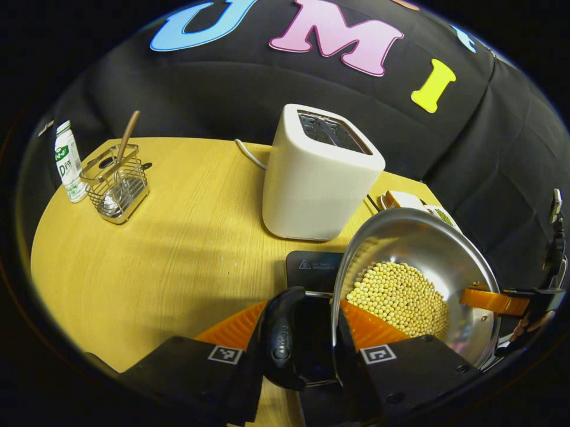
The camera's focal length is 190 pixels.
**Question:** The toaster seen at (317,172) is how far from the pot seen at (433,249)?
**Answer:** Approx. 201 mm

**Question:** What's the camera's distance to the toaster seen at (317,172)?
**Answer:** Approx. 194 mm

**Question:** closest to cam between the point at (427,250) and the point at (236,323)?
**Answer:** The point at (236,323)

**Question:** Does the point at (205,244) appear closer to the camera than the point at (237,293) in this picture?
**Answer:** No

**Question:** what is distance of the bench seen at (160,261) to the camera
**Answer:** Approx. 209 mm

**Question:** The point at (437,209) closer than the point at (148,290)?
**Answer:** No

